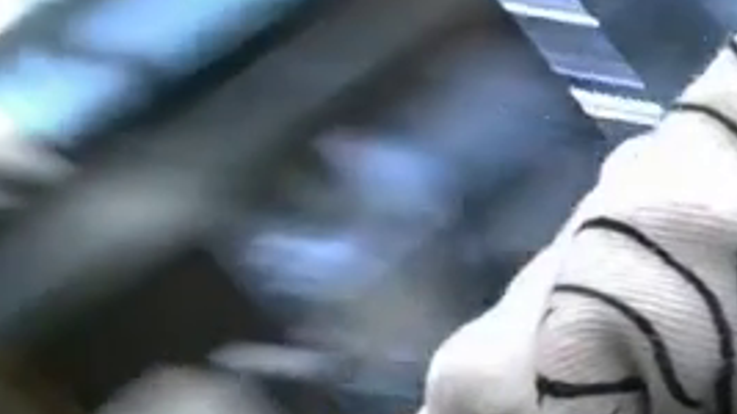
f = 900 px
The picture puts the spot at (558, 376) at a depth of 9.0 cm.
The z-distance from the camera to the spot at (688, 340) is 8.8 cm.
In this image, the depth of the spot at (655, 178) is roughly 9.8 cm.
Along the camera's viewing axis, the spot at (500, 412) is 9.5 cm out.
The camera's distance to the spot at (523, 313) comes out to 10.0 cm.
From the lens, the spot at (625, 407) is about 8.8 cm away.
